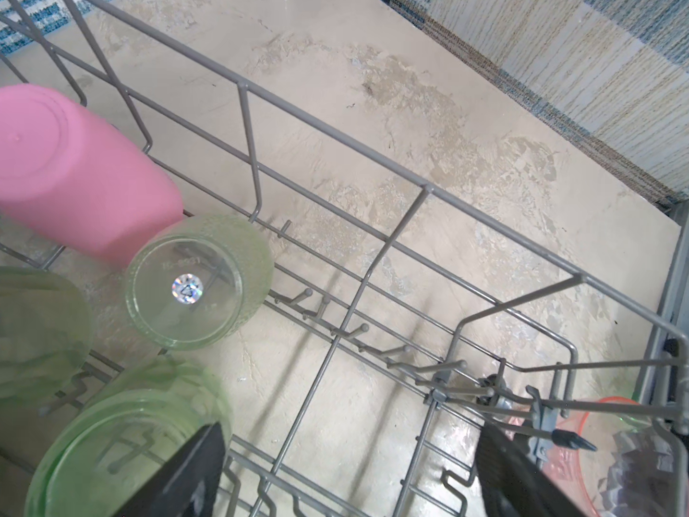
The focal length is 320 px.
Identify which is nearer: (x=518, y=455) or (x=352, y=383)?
(x=518, y=455)

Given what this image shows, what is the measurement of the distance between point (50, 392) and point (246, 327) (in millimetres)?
130

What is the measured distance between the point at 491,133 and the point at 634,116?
0.615 feet

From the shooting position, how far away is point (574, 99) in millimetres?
442

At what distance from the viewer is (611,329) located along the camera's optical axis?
13.71 inches

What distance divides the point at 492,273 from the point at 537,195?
0.412 ft

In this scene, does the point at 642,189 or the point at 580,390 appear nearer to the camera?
the point at 580,390

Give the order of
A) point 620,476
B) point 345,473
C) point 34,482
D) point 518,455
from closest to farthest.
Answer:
1. point 518,455
2. point 34,482
3. point 345,473
4. point 620,476

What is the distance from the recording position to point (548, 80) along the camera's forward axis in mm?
447

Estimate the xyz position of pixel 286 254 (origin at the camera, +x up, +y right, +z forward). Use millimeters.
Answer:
(4, -57, 316)

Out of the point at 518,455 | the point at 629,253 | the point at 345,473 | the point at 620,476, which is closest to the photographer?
the point at 518,455

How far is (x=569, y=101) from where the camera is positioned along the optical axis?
1.469 ft

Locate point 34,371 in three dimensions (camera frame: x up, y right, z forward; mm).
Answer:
(-59, -173, 182)

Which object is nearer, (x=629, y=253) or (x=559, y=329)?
(x=559, y=329)

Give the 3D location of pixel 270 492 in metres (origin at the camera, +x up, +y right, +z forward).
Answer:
(-0.168, -0.057, 0.248)

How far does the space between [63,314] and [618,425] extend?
46.8cm

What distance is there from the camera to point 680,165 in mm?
418

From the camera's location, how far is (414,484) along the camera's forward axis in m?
0.266

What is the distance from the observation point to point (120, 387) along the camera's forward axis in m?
0.144

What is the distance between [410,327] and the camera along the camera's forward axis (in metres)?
0.312

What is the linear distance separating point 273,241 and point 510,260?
10.14 inches

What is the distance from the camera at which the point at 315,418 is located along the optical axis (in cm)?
27.2

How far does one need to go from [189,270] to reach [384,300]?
20.1cm
